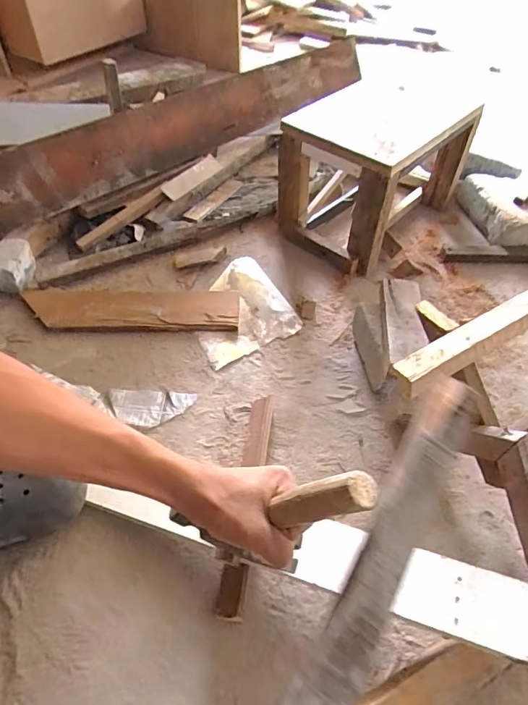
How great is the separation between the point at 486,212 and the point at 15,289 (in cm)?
91.5

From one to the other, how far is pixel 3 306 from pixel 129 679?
0.590 m

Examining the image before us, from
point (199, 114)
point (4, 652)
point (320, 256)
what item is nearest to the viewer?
point (4, 652)

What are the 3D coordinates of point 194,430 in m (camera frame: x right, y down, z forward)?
(-0.096, 0.108, 0.617)

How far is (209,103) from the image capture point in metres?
0.959

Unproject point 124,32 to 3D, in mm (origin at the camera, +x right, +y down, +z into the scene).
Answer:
(-491, -1121, 1565)

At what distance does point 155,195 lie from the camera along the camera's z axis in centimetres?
89.6

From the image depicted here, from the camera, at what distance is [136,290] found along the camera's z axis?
0.780 m

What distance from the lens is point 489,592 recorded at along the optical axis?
0.420m

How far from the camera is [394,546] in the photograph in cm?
30.1

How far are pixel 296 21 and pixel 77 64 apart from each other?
3.351 feet

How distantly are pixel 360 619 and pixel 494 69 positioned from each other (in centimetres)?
214.5

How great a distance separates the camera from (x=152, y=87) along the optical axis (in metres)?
1.170

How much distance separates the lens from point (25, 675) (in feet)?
1.423

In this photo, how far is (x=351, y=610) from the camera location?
280mm

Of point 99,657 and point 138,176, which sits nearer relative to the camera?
point 99,657

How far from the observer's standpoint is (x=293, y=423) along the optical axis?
62.8 centimetres

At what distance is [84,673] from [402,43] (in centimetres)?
221.8

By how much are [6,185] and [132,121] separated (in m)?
0.268

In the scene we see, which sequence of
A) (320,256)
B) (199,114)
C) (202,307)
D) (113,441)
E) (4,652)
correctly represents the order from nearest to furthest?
1. (113,441)
2. (4,652)
3. (202,307)
4. (320,256)
5. (199,114)

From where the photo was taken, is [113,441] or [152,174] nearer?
[113,441]

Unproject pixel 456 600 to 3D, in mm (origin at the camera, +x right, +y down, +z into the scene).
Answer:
(181, 233, 419)
